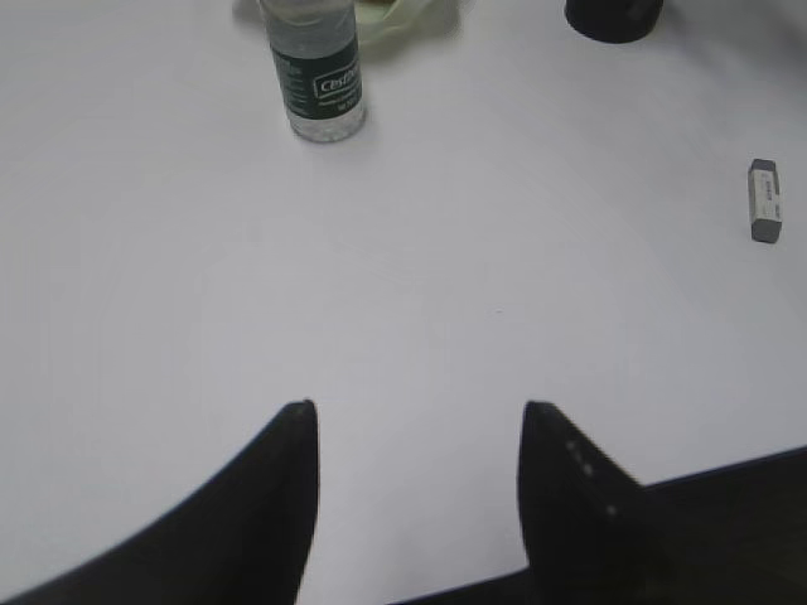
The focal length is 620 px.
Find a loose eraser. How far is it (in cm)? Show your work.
Location: (766, 201)
Endpoints: (750, 202), (781, 200)
Span in the image = √((781 - 750)² + (202 - 200)²) = 31 px
Actual span ≈ 2.0 cm
Depth = focal length · actual span / span in the image = 620 · 2.0 / 31 = 40.0 cm
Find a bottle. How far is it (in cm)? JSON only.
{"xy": [318, 76], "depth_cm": 41.1}
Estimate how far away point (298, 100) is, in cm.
43.0
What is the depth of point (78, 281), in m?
0.400
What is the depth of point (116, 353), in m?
0.372
